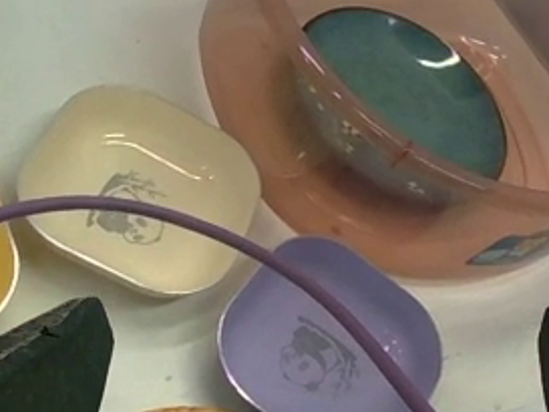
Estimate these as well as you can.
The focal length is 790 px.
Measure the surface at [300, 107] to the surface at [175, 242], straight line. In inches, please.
5.1 in.
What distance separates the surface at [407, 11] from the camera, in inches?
30.8 in.
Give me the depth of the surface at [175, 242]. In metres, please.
0.546 m.
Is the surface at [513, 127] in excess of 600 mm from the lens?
Yes.
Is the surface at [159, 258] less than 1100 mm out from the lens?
Yes.
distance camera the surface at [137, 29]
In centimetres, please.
64.3 cm.
